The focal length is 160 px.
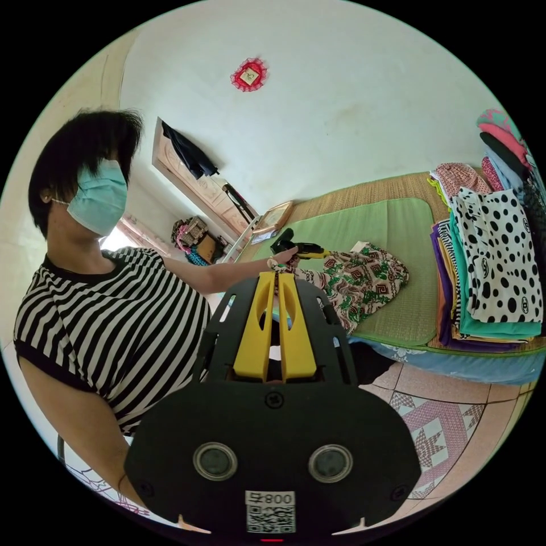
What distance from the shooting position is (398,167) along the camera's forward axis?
66.2cm

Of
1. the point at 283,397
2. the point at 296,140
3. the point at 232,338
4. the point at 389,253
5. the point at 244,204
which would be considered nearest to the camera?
the point at 283,397

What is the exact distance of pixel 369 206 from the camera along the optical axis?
2.441 feet

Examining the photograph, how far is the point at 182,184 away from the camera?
6.543 ft

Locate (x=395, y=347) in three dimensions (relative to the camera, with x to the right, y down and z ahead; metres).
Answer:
(0.347, 0.201, 0.357)

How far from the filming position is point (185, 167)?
1.624m

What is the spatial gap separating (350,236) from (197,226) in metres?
2.585

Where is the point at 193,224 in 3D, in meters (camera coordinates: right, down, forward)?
(-1.414, -0.916, 2.477)

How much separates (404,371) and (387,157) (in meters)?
1.232

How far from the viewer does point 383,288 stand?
47.6cm

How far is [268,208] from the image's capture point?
1614 mm

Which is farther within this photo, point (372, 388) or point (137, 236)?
point (137, 236)

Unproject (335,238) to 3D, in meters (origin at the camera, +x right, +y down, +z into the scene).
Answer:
(0.318, -0.208, 0.797)

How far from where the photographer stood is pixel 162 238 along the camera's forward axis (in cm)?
282.2

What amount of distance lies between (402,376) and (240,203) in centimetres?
207.9

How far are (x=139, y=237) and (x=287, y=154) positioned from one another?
10.497ft

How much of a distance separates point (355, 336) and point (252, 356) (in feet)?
1.645

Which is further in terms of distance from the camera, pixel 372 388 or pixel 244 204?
pixel 244 204

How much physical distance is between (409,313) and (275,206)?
4.804 ft

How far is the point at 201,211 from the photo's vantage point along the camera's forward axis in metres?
2.361

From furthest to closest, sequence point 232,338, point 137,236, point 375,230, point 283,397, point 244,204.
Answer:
point 137,236 > point 244,204 > point 375,230 > point 232,338 > point 283,397

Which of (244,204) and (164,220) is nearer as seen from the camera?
(244,204)

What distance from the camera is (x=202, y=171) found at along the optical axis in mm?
1402
